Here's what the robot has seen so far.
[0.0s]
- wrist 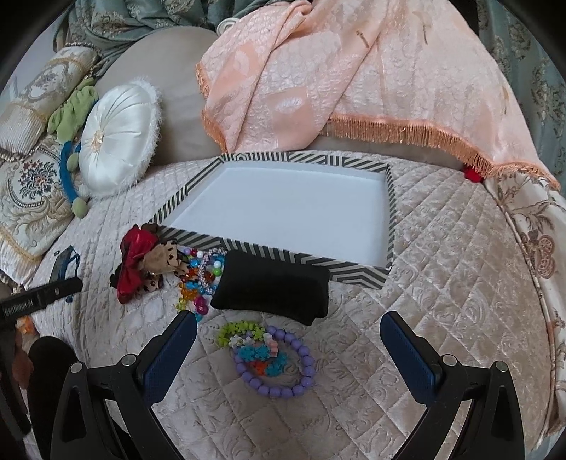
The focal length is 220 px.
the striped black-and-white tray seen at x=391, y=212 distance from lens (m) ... 0.247
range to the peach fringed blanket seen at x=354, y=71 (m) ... 0.307
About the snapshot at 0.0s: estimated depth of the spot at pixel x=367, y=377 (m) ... 0.151
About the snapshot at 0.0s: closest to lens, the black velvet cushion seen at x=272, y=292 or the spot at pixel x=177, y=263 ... black velvet cushion seen at x=272, y=292
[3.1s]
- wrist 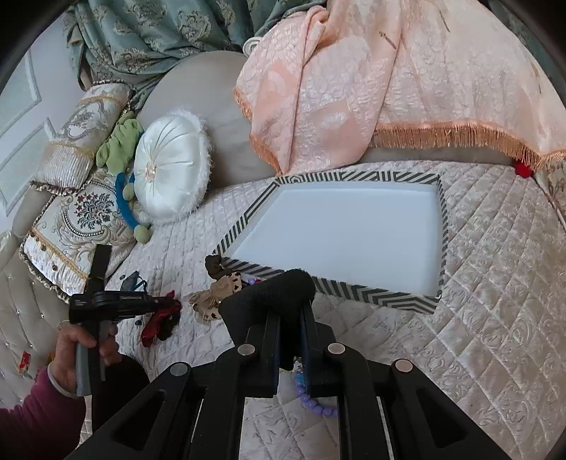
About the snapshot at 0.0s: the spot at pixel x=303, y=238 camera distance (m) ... 0.270
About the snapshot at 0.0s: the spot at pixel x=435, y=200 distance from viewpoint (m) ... 0.298
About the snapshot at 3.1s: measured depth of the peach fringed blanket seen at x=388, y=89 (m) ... 0.297
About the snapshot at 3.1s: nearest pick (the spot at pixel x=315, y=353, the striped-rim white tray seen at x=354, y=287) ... spot at pixel x=315, y=353
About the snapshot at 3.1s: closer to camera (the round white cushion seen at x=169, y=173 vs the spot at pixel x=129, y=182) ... round white cushion seen at x=169, y=173
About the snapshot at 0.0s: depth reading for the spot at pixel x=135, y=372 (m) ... 0.056
